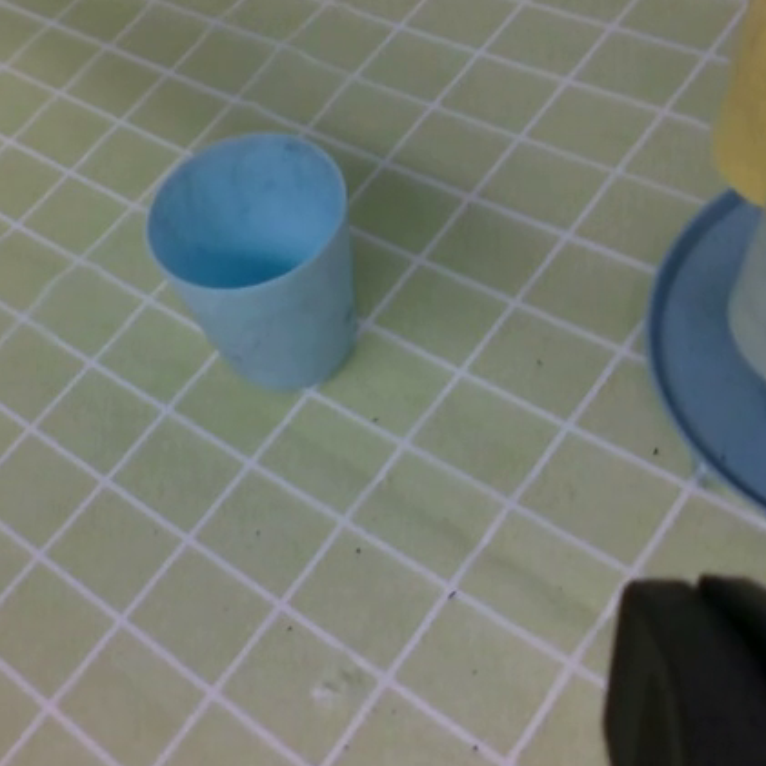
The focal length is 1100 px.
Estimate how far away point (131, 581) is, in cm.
46.5
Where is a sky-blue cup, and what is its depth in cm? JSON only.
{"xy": [248, 233], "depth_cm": 47.3}
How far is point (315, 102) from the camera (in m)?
0.588
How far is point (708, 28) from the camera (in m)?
0.543
